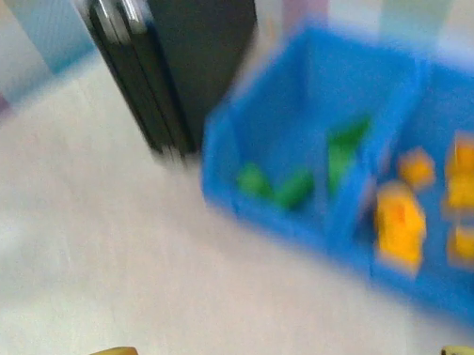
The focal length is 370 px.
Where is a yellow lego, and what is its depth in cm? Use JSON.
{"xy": [415, 164], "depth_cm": 43.4}
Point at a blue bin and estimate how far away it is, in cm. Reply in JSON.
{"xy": [329, 79], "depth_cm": 48.0}
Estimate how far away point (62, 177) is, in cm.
47.6
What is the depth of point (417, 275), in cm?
33.0
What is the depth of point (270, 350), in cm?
35.6
